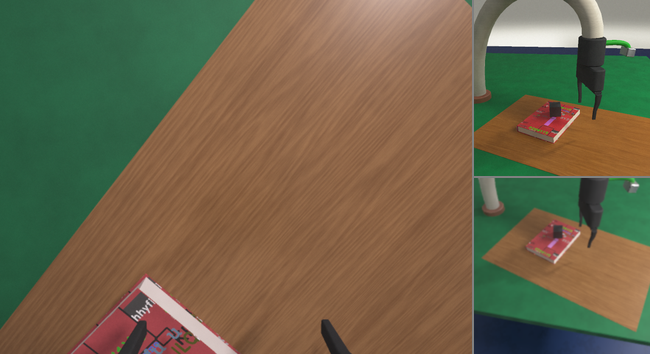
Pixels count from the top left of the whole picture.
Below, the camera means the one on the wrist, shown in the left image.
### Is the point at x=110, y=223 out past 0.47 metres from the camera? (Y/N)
N

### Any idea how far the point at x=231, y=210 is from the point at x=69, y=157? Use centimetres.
12.0 centimetres

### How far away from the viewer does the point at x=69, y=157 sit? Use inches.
7.9 inches

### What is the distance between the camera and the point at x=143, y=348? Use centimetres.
20.4 centimetres

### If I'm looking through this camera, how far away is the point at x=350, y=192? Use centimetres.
21.0 centimetres

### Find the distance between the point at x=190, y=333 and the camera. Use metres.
0.203 metres

